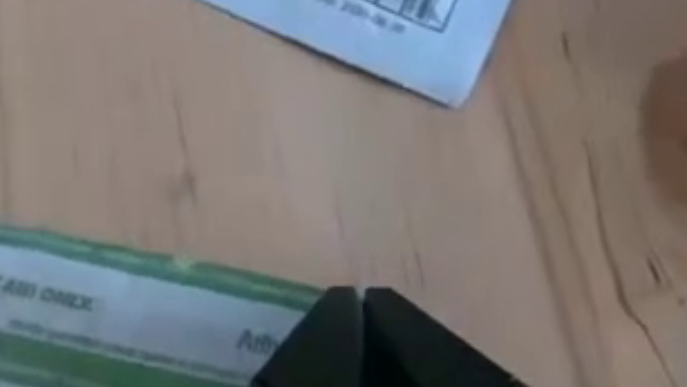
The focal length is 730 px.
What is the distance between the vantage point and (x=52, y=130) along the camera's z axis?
0.414ft

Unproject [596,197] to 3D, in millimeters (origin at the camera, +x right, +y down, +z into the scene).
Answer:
(42, 1, 126)

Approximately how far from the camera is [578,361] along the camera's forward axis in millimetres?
122

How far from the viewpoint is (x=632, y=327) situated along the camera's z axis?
123mm

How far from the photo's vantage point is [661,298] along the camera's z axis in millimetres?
124

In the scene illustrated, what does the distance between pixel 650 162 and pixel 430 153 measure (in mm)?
37

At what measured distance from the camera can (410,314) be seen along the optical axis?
96 mm

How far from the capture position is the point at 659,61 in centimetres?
12.9

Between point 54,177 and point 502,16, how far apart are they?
8.3 cm

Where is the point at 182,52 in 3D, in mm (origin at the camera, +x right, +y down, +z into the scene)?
(-29, -25, 129)

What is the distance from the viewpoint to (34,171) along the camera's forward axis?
0.12m

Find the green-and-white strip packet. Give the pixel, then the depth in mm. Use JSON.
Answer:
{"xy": [74, 374], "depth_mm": 117}

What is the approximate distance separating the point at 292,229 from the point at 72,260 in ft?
0.12

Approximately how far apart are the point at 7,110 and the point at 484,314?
9.1 centimetres

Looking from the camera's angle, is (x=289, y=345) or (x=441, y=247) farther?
(x=441, y=247)

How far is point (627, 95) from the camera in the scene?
0.13m
